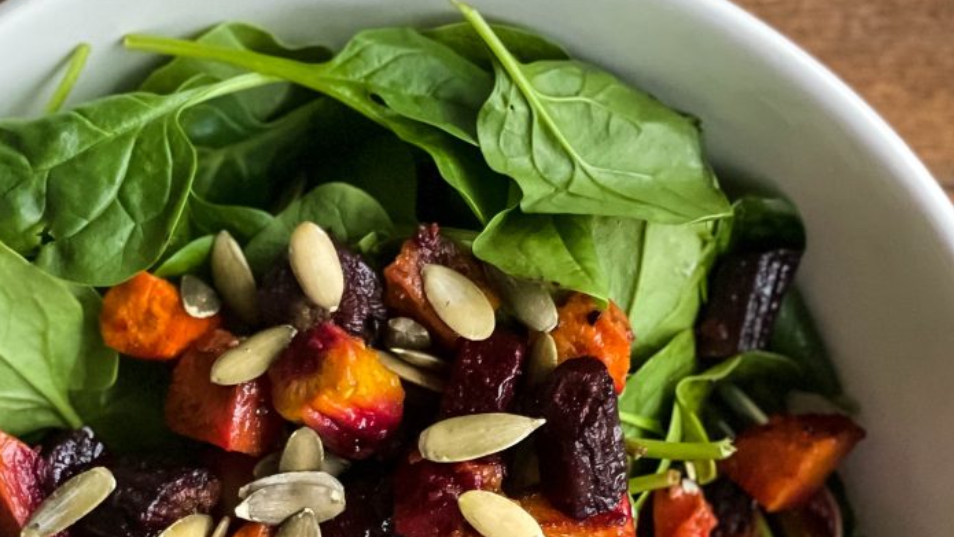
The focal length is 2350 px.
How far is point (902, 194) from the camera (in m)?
0.385
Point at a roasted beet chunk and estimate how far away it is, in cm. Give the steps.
Pixel: (581, 438)
Edge pixels: (574, 357), (586, 517)
Size in pixels = √((586 - 574)² + (517 - 357)²) = 160 px
Real size ≈ 2.6 cm
Distance from the camera = focal length · real size / size in pixels = 2350 · 2.6 / 160 = 38.2 cm
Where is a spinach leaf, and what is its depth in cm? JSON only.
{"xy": [10, 337], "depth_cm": 39.3}
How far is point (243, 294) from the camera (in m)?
0.400
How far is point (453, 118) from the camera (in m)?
0.398
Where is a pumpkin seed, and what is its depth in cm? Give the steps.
Pixel: (474, 436)
Edge pixels: (419, 447), (544, 422)
Size in pixels = √((544 - 419)² + (447 - 422)²) = 127 px
Real size ≈ 2.1 cm
Distance from the camera = focal length · real size / size in pixels = 2350 · 2.1 / 127 = 38.9 cm
